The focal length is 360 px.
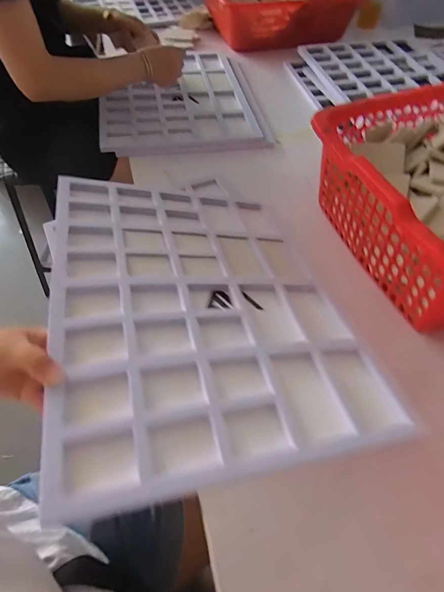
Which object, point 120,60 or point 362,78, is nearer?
point 120,60

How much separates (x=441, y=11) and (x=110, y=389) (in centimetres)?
169.0

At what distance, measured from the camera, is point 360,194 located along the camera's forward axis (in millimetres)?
532

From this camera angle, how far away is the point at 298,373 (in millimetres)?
380

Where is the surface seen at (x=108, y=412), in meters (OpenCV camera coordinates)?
(-0.096, 0.096, 0.304)

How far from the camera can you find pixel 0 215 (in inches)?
79.21

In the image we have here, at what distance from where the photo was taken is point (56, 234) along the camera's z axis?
42.9 centimetres

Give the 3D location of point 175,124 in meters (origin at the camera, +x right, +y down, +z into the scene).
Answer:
(-0.109, -0.393, 0.792)

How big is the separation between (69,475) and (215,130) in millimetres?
726

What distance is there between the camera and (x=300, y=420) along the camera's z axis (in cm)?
36.9

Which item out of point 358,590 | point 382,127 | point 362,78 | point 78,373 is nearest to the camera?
point 78,373

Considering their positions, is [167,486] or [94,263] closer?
[167,486]

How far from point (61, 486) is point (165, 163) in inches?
26.51

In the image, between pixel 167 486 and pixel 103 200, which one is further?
pixel 103 200

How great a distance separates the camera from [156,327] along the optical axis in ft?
1.200

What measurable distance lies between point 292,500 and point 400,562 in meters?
0.119

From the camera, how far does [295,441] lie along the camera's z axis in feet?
1.066

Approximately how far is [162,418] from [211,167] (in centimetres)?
63.3

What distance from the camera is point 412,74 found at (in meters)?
0.939

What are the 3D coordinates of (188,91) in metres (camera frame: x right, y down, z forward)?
(-0.085, -0.509, 0.857)

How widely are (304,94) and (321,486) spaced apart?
37.04 inches

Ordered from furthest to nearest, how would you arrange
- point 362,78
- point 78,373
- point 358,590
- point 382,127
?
point 362,78, point 382,127, point 358,590, point 78,373

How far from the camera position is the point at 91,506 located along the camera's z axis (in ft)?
0.866
